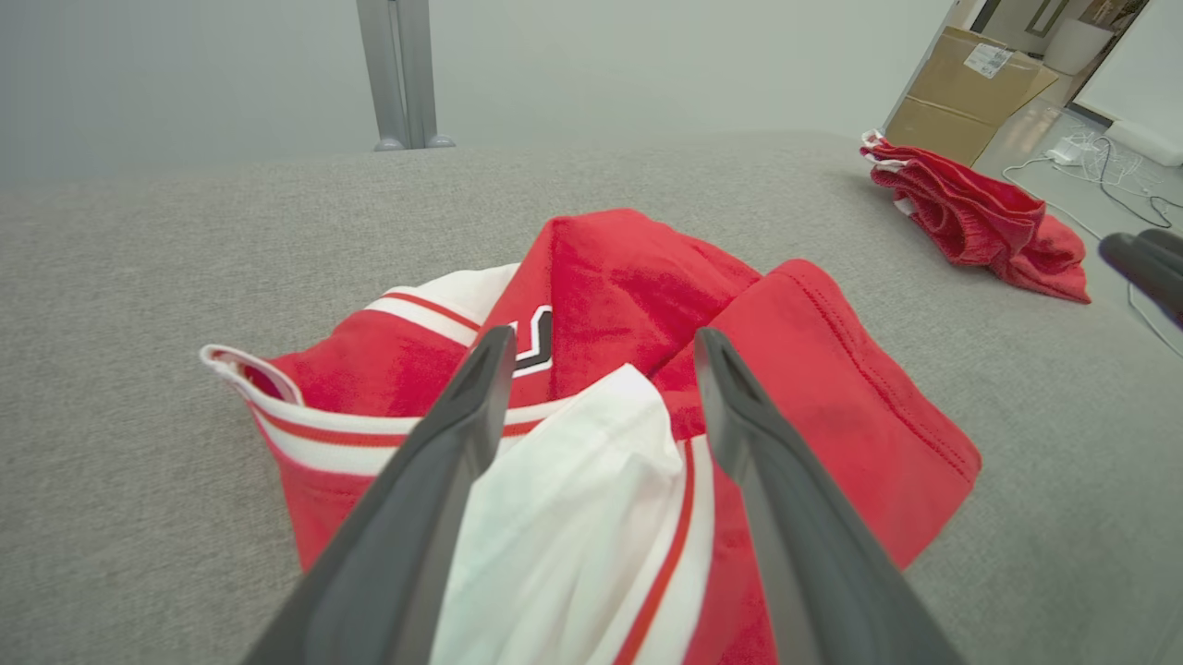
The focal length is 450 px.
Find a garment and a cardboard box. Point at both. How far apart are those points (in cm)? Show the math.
Garment: at (992, 227), depth ≈ 31.1 cm
Cardboard box: at (980, 79), depth ≈ 96.5 cm
Offset across the image ≈ 75.0 cm
Depth offset = 96.5 − 31.1 = 65.4 cm
Distance = √(offset across the image² + depth offset²) = √(75.0² + 65.4²) = 99.5 cm
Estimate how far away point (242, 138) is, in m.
0.526
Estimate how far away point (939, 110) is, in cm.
102.2
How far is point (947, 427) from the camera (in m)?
0.201
